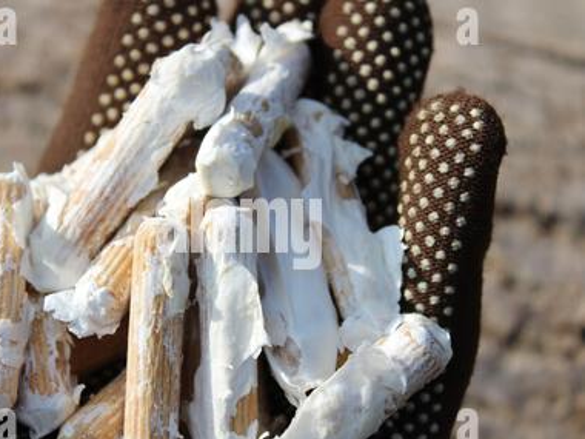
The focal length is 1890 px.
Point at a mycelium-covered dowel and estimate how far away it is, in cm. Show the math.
Position in the image: (131, 157)
Edges: (33, 284), (230, 34)
Span in pixels = √((230 - 33)² + (284 - 34)²) = 318 px
Real span ≈ 4.3 cm
Distance = focal length · real span / span in pixels = 1890 · 4.3 / 318 = 25.6 cm
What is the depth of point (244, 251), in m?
0.245
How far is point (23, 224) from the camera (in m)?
0.254
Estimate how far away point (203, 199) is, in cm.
24.9
